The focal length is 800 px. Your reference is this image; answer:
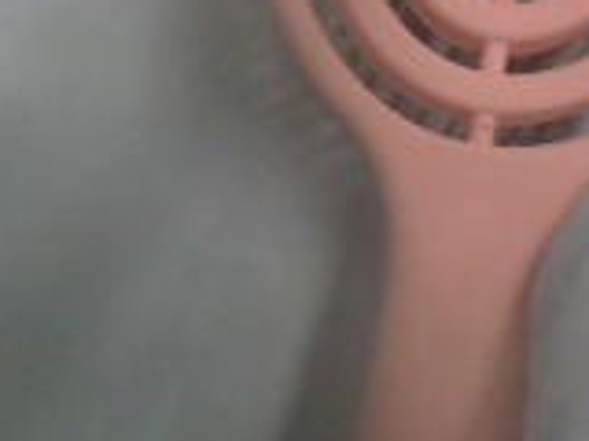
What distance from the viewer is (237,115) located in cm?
14.0

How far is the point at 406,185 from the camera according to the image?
0.370 feet

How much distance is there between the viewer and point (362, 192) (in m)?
0.138

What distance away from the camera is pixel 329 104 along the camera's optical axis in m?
0.115

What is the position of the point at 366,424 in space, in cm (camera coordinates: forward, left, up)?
(11.0, -0.9, -2.7)

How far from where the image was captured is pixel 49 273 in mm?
137

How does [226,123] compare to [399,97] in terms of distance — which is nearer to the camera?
[399,97]

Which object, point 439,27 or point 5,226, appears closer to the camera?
point 439,27

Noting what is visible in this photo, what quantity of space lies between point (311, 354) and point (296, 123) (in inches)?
1.56

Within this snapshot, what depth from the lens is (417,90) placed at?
0.112 metres

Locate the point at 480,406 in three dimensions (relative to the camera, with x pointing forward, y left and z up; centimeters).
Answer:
(10.8, -2.4, -2.4)

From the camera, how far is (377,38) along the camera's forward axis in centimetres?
11.1

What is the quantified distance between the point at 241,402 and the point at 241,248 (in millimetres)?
26

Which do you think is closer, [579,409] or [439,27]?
[439,27]

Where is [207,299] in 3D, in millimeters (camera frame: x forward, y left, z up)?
(136, 15, -13)

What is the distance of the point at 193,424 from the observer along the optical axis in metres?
0.133

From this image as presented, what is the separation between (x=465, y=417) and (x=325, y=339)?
33 millimetres

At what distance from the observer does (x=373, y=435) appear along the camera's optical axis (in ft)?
0.357

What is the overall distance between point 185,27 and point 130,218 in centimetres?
3.6

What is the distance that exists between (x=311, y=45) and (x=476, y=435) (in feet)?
0.187
